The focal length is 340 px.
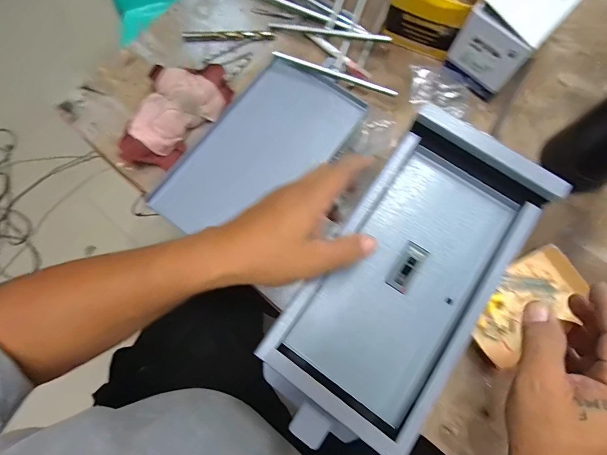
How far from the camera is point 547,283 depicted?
1.355 ft

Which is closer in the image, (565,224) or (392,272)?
(392,272)

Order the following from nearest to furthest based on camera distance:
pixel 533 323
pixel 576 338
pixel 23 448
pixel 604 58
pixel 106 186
pixel 23 448 → pixel 533 323 → pixel 576 338 → pixel 604 58 → pixel 106 186

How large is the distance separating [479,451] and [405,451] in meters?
0.15

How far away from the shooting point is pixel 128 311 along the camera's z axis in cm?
29.3

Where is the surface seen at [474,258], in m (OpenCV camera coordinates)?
(0.173, 0.031, 0.340)

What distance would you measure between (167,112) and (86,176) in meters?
0.92

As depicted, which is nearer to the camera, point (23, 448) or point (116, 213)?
point (23, 448)

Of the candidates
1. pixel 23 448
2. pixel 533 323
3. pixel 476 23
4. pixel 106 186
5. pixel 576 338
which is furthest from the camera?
pixel 106 186

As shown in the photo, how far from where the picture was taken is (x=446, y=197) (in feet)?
1.18

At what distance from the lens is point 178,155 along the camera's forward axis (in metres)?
0.45

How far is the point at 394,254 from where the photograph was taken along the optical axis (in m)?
0.34

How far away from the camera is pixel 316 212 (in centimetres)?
29.0

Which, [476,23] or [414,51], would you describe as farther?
[414,51]

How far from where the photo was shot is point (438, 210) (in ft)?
1.17

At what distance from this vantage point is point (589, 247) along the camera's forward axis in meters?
0.44

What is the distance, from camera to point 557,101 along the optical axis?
482 millimetres

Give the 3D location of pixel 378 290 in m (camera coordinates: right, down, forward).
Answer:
(0.074, 0.063, 0.335)

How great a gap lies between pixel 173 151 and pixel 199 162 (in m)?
0.04

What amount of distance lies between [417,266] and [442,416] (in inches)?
7.30

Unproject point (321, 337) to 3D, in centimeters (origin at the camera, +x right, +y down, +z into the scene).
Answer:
(1.7, 10.3, 31.5)

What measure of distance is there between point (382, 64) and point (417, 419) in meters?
0.46

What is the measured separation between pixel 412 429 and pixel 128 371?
0.43 m
